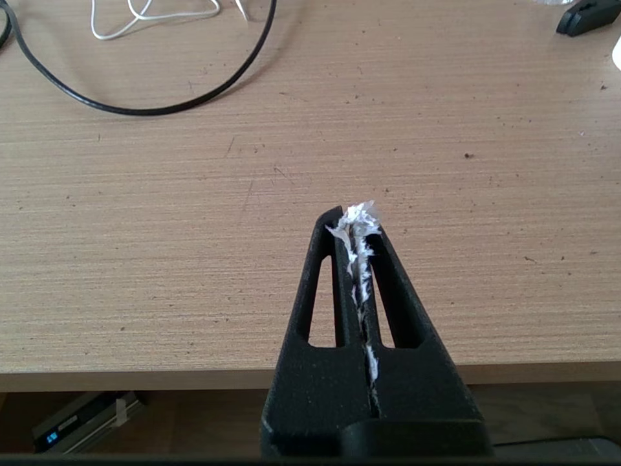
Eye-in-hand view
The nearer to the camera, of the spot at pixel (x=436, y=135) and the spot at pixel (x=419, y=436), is the spot at pixel (x=419, y=436).
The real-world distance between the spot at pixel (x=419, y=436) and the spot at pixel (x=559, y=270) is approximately 9.8 in.
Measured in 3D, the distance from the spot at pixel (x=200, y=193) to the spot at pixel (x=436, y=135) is 7.6 in.
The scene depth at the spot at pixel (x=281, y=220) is 11.7 in.
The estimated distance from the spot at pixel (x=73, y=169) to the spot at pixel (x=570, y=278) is 14.3 in.
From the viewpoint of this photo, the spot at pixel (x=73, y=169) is 13.0 in away.
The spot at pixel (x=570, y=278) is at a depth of 10.4 in.
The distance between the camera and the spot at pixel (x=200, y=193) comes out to 12.3 in.
